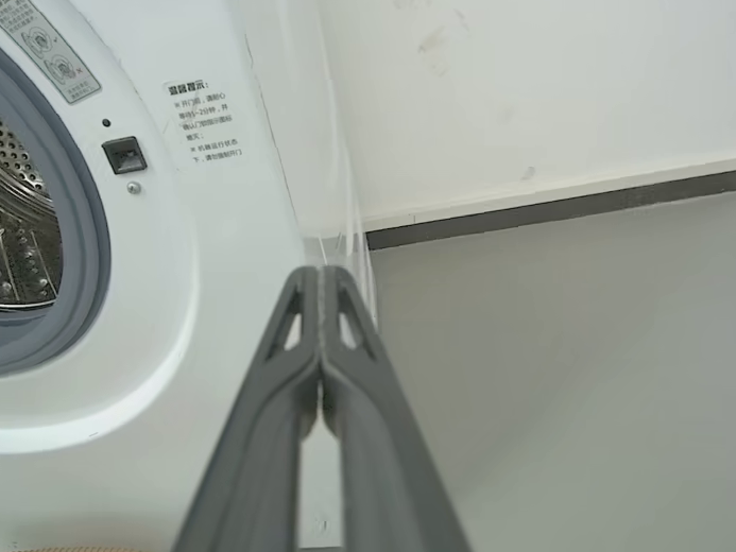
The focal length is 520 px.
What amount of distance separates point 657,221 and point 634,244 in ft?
0.261

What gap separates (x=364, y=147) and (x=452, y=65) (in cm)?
19.7

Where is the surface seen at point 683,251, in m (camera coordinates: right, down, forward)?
(0.501, -0.041, 0.885)

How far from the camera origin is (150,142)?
12.07 inches

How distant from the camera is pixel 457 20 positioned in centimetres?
81.0

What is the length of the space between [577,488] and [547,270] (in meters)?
0.395

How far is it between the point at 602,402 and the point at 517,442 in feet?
0.395

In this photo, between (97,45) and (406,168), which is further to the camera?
(406,168)

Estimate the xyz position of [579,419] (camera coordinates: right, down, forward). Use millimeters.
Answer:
(254, 174, 671)

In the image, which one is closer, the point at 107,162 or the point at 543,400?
the point at 107,162

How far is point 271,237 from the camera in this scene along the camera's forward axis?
12.87 inches

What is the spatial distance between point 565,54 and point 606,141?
0.580 feet

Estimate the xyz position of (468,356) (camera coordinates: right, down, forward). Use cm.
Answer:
(14.5, 11.5, 79.0)

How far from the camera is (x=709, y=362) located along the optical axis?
707mm

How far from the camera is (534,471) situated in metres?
0.627

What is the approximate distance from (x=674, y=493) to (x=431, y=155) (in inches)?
23.83

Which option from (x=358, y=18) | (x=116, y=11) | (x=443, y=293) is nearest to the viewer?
(x=116, y=11)

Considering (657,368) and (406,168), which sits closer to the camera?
(657,368)

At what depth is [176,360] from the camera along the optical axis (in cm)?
39.1

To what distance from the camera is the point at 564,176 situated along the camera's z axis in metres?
0.969

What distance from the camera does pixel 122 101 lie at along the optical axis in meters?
0.291

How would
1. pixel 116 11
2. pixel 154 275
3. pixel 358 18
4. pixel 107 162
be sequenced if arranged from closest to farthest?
pixel 116 11, pixel 107 162, pixel 154 275, pixel 358 18

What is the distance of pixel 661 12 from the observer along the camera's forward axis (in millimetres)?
815
